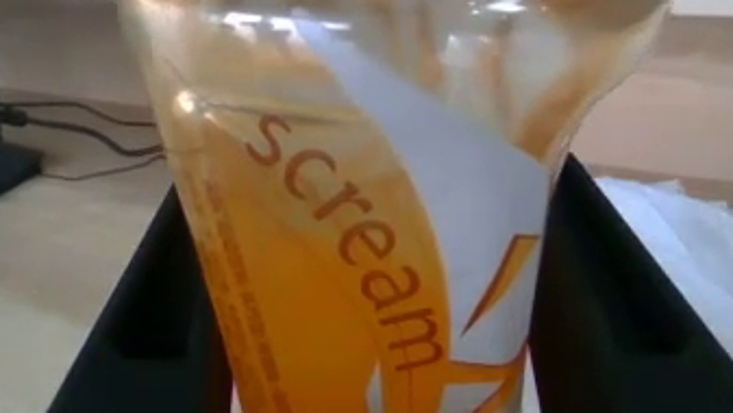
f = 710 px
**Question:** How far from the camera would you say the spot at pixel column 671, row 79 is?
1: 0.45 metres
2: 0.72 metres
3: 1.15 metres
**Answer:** 1

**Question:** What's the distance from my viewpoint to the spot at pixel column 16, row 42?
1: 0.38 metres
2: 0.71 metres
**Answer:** 2

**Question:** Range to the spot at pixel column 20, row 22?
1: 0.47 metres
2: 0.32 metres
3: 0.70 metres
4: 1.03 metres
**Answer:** 3

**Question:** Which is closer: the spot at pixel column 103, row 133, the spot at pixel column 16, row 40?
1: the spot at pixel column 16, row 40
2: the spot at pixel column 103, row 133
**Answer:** 2

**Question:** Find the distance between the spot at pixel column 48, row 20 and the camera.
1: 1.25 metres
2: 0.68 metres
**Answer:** 2

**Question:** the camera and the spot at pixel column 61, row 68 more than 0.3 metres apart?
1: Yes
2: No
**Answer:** 1

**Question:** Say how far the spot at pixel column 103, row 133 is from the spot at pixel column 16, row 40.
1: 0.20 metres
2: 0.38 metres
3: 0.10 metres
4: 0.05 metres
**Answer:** 1

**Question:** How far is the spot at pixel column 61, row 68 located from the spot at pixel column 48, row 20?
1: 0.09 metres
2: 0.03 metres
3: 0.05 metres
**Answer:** 3

